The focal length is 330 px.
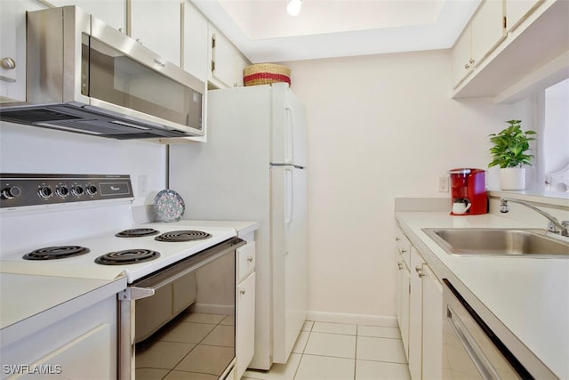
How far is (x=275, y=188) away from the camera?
2.02 metres

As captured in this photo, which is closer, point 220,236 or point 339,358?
point 220,236

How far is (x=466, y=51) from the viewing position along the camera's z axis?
2.18 meters

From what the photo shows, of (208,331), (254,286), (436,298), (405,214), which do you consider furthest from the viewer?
(405,214)

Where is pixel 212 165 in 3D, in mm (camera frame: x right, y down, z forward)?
(-453, -156, 2088)

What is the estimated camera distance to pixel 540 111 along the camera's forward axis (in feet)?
7.82

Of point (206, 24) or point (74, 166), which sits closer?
point (74, 166)

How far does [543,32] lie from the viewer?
1.45m

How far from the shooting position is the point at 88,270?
0.95 m

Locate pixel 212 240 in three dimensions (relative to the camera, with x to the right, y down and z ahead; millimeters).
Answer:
(-318, 222, 1465)

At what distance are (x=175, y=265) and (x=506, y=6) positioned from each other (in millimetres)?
1859

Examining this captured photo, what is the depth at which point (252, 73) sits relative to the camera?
2.56 m

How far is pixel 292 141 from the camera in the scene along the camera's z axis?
2191mm

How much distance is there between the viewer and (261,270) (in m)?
2.02

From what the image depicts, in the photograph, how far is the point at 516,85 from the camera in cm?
217

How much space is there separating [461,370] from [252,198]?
140cm

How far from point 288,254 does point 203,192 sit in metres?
0.66

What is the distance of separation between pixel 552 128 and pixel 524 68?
0.76 m

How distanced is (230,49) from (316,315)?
220 centimetres

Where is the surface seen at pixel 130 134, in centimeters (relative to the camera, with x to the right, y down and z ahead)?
(-75, -27, 161)

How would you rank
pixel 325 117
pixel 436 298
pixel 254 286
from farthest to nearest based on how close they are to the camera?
pixel 325 117, pixel 254 286, pixel 436 298

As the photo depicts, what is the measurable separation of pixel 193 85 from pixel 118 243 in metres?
0.83

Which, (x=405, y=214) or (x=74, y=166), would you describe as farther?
(x=405, y=214)
